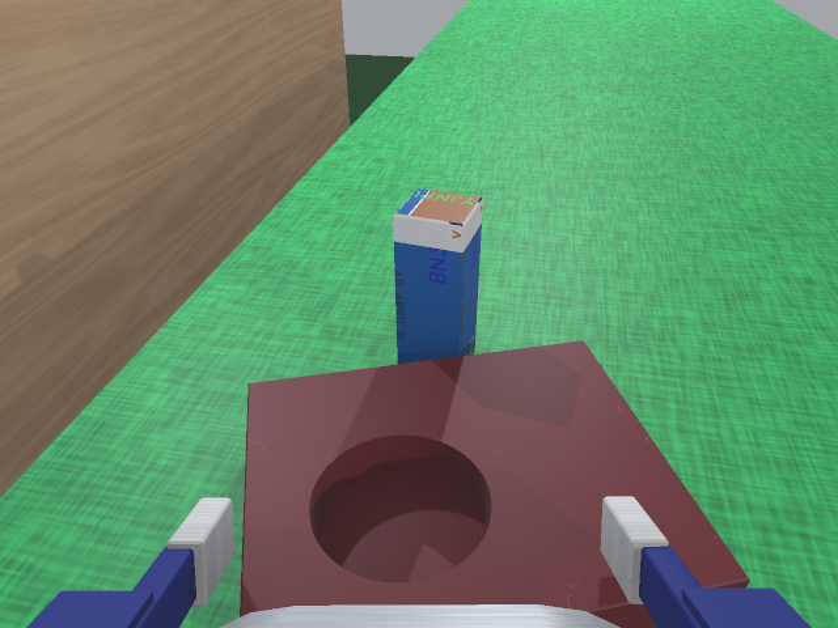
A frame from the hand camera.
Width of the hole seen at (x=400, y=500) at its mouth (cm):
5.0 cm
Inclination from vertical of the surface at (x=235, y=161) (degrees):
0 deg
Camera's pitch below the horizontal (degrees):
34 deg
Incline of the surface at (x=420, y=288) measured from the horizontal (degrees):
90 deg
